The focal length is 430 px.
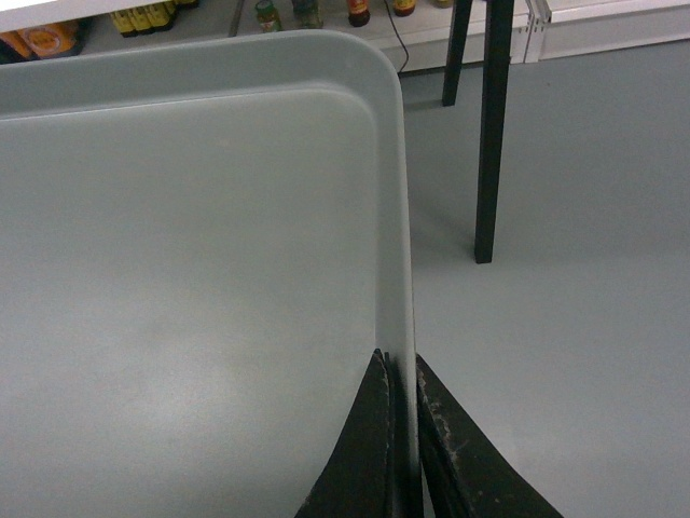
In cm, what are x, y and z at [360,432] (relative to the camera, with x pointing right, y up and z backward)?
(0.1, -2.7, -7.1)

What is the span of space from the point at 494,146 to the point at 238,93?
779 millimetres

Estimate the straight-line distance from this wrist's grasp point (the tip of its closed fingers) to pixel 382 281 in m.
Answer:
0.025

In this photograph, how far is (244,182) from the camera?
0.133 metres

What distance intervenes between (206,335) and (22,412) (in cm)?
5.2

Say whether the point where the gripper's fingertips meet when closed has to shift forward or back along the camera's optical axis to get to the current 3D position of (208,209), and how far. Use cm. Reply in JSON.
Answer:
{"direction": "forward", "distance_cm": 2.8}

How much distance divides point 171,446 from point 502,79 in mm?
809

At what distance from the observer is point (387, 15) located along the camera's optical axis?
1.319m

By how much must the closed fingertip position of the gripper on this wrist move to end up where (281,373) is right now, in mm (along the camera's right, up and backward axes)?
(-26, -3, -3)

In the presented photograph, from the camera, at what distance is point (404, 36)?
127.2 cm

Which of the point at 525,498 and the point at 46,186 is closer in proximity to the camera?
the point at 525,498

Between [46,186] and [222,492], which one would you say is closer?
[222,492]

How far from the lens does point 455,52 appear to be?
3.612 ft

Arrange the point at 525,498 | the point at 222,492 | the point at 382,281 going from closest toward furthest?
the point at 525,498 → the point at 222,492 → the point at 382,281

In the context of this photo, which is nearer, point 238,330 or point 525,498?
point 525,498

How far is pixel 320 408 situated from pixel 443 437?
0.119 ft

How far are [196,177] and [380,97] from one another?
0.208ft

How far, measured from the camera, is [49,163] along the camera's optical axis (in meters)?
0.152

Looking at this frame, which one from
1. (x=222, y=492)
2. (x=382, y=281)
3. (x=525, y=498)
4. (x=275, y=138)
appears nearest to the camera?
(x=525, y=498)

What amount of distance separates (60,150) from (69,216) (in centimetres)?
3.4

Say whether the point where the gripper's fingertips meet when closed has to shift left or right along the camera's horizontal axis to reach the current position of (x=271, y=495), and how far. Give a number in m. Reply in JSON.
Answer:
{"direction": "left", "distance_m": 0.026}

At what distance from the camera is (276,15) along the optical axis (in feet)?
4.309

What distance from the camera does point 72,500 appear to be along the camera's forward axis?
98mm

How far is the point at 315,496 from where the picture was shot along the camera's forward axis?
6.0cm

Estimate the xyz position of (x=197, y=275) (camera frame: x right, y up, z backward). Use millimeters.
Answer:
(-42, -2, -119)

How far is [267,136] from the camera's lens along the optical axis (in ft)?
0.463

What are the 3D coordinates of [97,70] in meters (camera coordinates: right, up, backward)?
(-0.092, 0.072, -0.156)
